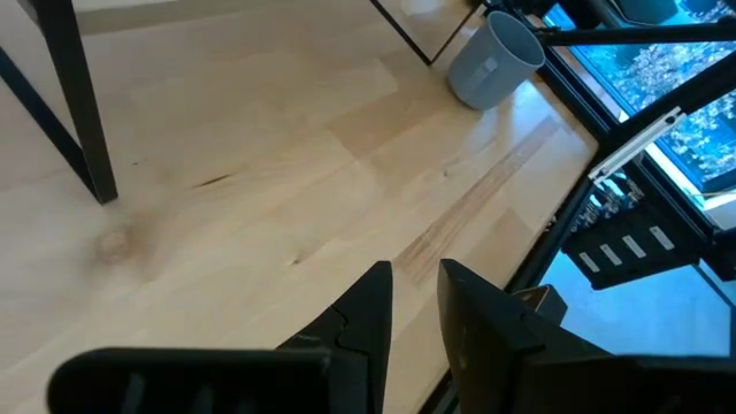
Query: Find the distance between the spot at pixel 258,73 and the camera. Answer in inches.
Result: Roughly 13.8 inches.
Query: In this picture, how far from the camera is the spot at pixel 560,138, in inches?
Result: Roughly 22.1 inches.
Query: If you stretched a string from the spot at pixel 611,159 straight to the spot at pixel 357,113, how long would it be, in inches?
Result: Roughly 15.7 inches.
